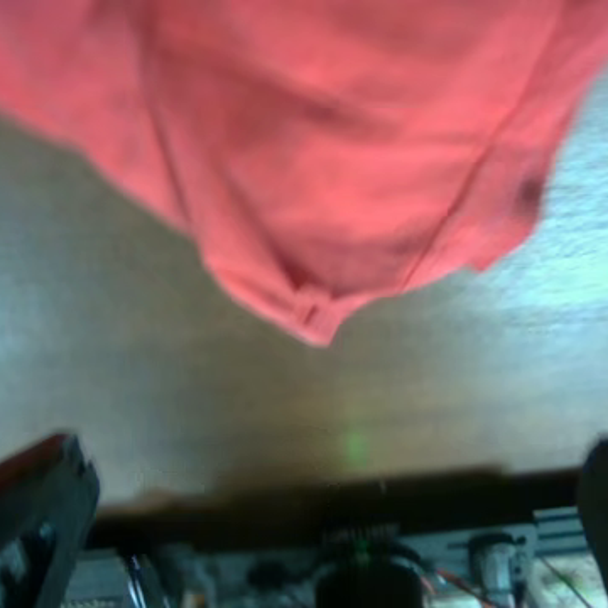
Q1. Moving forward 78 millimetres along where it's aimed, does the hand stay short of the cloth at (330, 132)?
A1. yep

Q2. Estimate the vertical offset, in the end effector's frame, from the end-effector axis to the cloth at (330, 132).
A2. up: 48 millimetres

